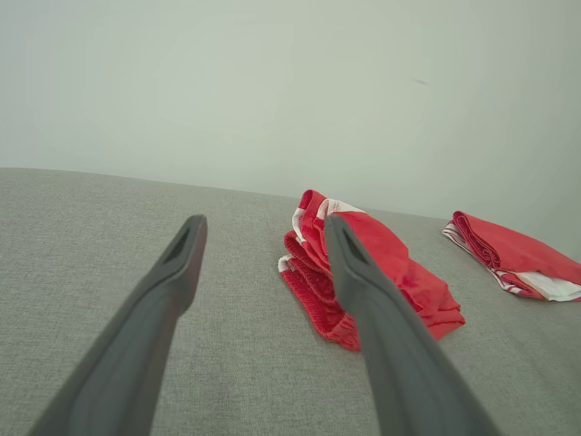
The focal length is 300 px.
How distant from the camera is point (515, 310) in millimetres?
350

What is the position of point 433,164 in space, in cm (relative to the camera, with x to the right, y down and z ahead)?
(31.1, -11.8, 67.4)

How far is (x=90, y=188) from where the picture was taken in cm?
33.0

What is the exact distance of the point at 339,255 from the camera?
0.094 m

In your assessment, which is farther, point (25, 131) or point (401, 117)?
point (401, 117)

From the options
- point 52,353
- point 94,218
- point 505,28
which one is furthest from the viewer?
point 505,28

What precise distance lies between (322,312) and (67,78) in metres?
0.517

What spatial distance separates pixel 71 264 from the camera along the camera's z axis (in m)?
0.227

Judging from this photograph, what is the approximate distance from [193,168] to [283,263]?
343 millimetres

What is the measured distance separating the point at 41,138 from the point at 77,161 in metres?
0.068

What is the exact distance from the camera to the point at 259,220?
1.226 feet

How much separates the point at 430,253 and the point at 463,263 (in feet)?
0.148

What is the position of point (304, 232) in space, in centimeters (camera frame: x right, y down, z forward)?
(1.3, 1.3, 26.6)

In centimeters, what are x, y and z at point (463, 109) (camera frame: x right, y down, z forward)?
(34.9, -22.0, 62.2)

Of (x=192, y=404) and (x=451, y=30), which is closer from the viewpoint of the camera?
(x=192, y=404)

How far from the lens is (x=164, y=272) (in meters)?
0.078

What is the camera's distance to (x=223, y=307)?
242 mm

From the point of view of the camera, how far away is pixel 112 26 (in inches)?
15.91

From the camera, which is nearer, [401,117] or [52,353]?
[52,353]

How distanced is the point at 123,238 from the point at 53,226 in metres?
0.068

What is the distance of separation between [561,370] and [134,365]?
1.261ft

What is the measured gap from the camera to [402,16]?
505 mm

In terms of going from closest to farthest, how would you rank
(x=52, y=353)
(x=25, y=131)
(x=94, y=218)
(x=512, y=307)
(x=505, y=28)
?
(x=52, y=353), (x=94, y=218), (x=512, y=307), (x=25, y=131), (x=505, y=28)
